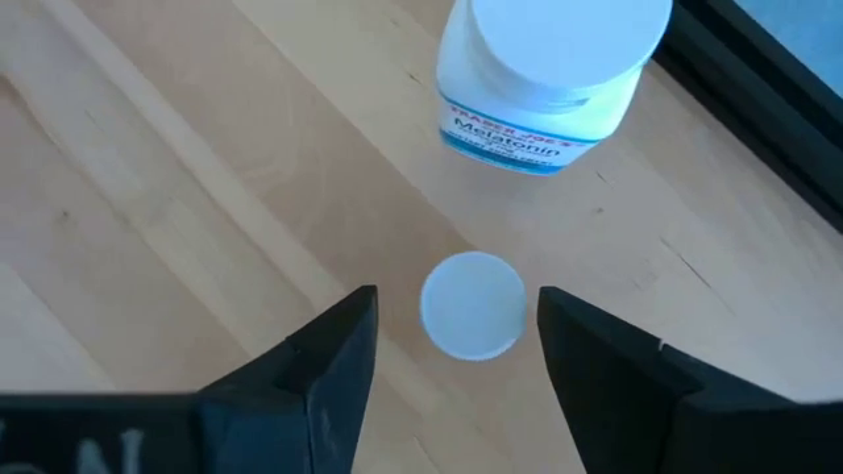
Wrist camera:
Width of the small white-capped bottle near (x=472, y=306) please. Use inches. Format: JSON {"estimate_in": 0.9}
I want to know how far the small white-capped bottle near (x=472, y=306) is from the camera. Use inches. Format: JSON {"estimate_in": 3.8}
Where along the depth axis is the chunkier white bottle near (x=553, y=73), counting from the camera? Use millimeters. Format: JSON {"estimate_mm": 80}
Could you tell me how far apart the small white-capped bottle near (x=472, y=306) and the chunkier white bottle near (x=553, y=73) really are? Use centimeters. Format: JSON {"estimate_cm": 5.1}
